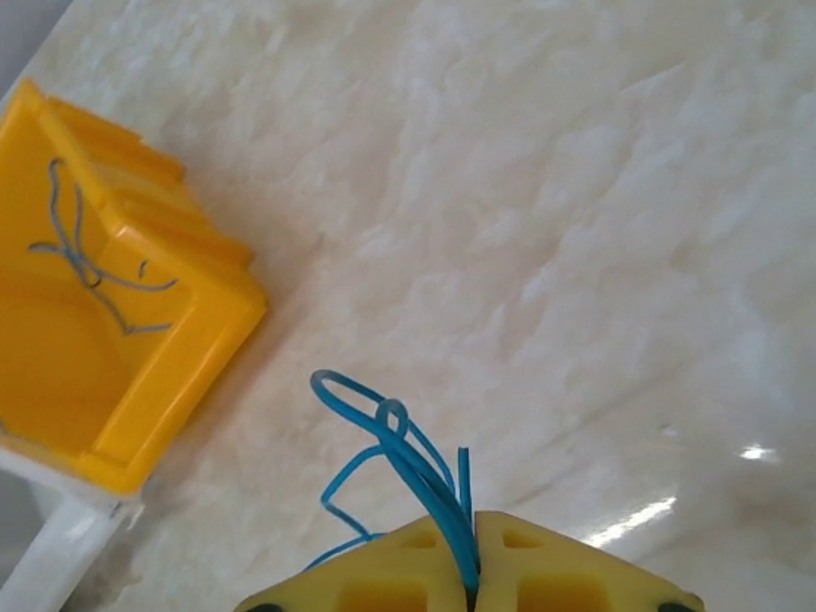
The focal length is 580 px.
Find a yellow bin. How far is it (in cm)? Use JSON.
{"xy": [124, 302], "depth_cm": 34.7}
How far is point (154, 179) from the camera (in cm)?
30.9
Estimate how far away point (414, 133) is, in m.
0.26
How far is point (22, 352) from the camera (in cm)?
29.7
